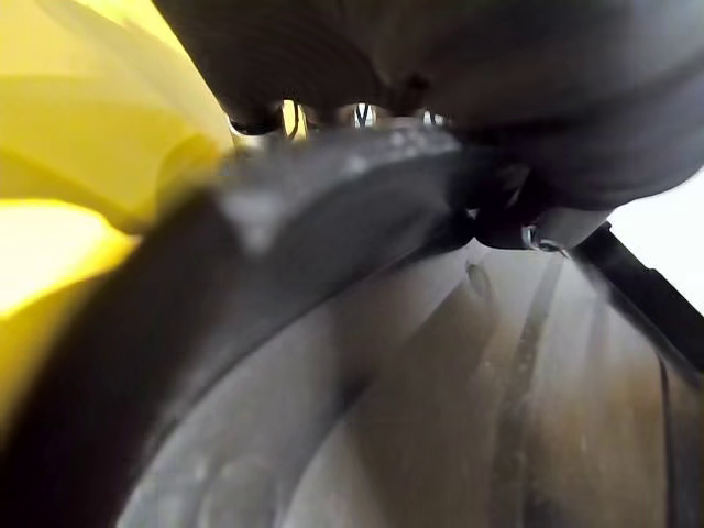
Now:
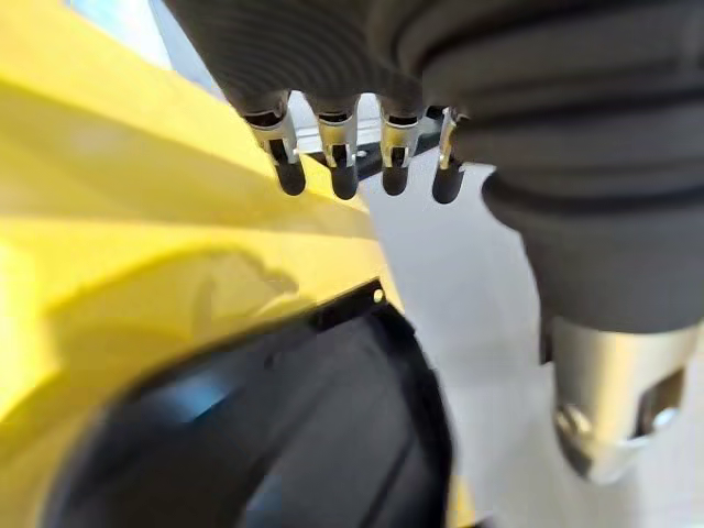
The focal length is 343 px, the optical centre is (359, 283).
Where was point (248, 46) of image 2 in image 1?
on the gripper
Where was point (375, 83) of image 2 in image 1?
on the gripper
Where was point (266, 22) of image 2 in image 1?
on the gripper
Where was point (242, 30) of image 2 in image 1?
on the gripper
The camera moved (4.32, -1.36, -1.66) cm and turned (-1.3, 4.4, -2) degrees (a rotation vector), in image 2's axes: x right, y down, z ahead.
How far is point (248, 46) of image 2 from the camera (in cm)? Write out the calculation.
In image 1: it moves with the camera, so can't triangulate
Estimated depth ≈ 7.1 cm
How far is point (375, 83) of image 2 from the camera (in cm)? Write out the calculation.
In image 1: it moves with the camera, so can't triangulate
Estimated depth ≈ 8.0 cm
